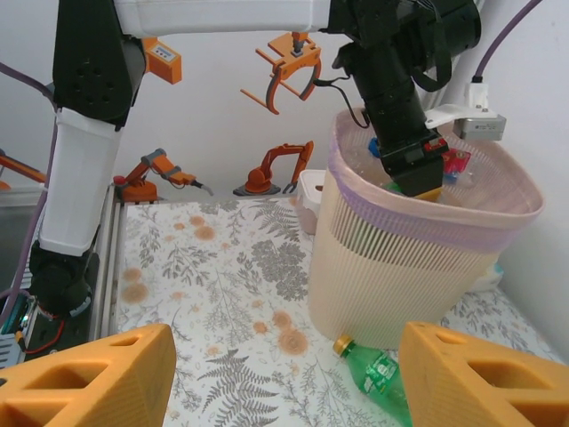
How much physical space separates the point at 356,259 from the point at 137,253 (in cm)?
40.9

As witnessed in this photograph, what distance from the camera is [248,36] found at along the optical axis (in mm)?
659

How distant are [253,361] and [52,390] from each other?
0.485 m

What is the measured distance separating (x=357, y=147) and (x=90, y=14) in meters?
0.339

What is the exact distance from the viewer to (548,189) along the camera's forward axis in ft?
2.136

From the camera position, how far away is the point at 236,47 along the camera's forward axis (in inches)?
26.24

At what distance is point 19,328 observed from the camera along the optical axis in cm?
48.7

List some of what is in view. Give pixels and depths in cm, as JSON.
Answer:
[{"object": "green bottle", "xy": [379, 374], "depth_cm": 46.1}]

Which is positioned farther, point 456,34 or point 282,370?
point 282,370

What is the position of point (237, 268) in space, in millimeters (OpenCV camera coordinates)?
(-87, 102, 643)

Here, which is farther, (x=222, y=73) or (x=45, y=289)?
(x=222, y=73)

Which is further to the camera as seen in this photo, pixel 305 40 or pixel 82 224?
pixel 305 40

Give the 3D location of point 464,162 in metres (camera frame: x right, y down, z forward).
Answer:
(0.263, -0.074, 0.511)

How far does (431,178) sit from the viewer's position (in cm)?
39.3

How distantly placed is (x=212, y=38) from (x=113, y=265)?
0.447m

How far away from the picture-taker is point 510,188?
455 mm

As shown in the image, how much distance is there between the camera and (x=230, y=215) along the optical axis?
2.480 feet

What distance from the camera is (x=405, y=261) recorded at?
1.349 feet
